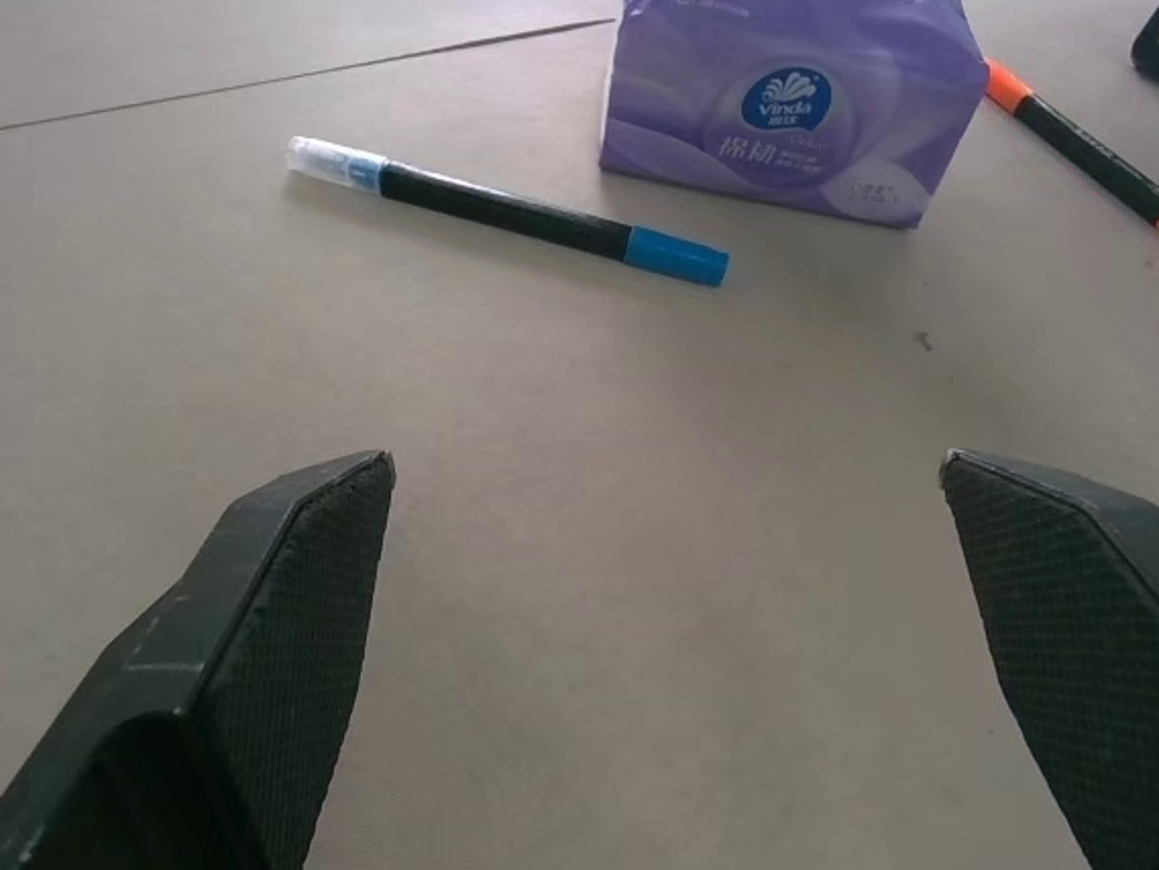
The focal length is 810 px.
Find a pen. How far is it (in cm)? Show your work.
Position in the image: (638, 247)
Opposite edges: (287, 150), (723, 270)
Apparent span = sqrt((723 - 287)^2 + (270 - 150)^2) = 452 px
Actual span: about 13.2 cm
Distance from the camera = focal length * actual span / apparent span = 810 * 13.2 / 452 = 23.7 cm
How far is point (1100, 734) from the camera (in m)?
0.069
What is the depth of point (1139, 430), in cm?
22.8
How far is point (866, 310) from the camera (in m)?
0.243
